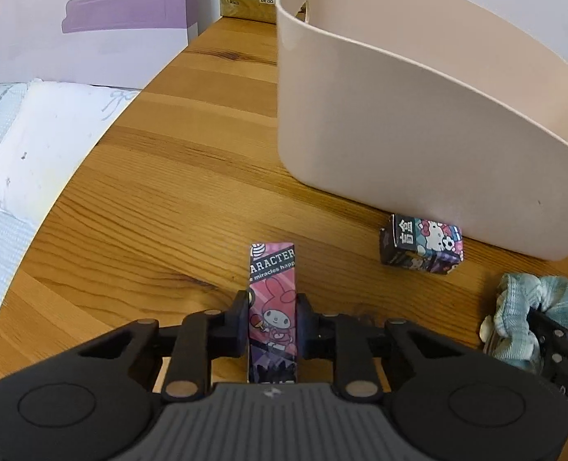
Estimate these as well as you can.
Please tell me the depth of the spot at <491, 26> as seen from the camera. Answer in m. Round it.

0.20

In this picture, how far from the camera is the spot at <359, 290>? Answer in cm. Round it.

18

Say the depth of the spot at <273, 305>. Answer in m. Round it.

0.14

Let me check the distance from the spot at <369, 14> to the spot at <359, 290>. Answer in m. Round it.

0.25

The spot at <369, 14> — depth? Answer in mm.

231

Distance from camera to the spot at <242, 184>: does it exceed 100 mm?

Yep

